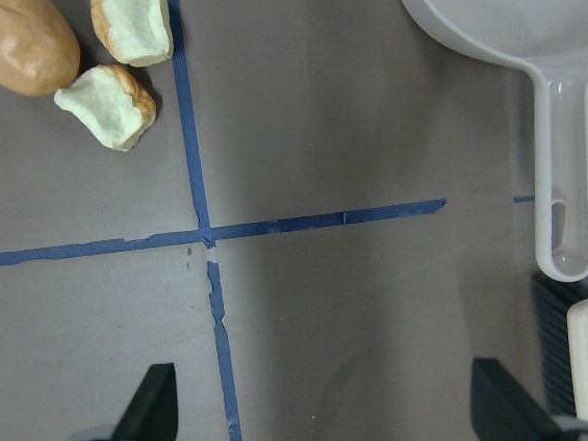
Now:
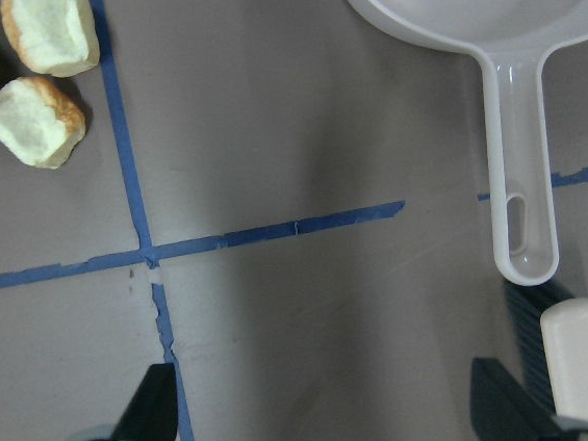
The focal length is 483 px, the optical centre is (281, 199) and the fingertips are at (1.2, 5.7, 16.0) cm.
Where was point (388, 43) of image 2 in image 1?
[440, 51]
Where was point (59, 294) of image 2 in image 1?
[121, 267]
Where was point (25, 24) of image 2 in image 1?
[114, 17]
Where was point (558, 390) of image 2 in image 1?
[578, 381]
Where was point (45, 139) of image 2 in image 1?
[122, 124]
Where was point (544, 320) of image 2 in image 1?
[571, 314]
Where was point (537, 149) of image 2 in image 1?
[581, 160]
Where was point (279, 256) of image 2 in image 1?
[326, 243]
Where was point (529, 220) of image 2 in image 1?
[569, 224]
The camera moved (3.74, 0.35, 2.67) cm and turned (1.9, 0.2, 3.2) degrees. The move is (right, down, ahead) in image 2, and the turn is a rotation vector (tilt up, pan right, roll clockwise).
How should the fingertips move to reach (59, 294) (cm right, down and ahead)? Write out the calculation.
Match in image 1: (121, 267)
Lens distortion: small
With the camera's turn undone = (121, 267) rotated by (-1.9, -0.2, -3.2) degrees = (123, 292)
Disparity in x = 123 - 59 = 64 px
Pixels from centre = 123 - 281 = -158 px
Depth = (focal length × move right - pixels from centre × move ahead) / disparity = (483 × 3.74 - (-158) × 2.67) / 64 = (1806.42 - (-421.86)) / 64 = 2228.28 / 64 = 34.8 cm
Right of the camera = (x - centre x) × depth / focal length = (59 - 281) × 34.8 / 483 = -16.0 cm
Down from the camera = (y - centre y) × depth / focal length = (294 - 199) × 34.8 / 483 = 6.8 cm
From the fingertips = (right, down, depth) - fingertips = (-16.0, 6.8, 34.8) - (1.2, 5.7, 16.0) = (-17.2, 1.1, 18.8) cm
Between the fingers? no
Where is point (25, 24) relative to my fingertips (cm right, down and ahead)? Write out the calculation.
Match in image 1: (114, 17)
Lens distortion: small
With the camera's turn undone = (114, 17) rotated by (-1.9, -0.2, -3.2) degrees = (105, 44)
Disparity in x = 105 - 25 = 80 px
Pixels from centre = 105 - 281 = -176 px
Depth = (focal length × move right - pixels from centre × move ahead) / disparity = (483 × 3.74 - (-176) × 2.67) / 80 = (1806.42 - (-469.92)) / 80 = 2276.34 / 80 = 28.5 cm
Right of the camera = (x - centre x) × depth / focal length = (25 - 281) × 28.5 / 483 = -15.1 cm
Down from the camera = (y - centre y) × depth / focal length = (24 - 199) × 28.5 / 483 = -10.3 cm
From the fingertips = (right, down, depth) - fingertips = (-15.1, -10.3, 28.5) - (1.2, 5.7, 16.0) = (-16.3, -16.0, 12.5) cm
Between the fingers? no
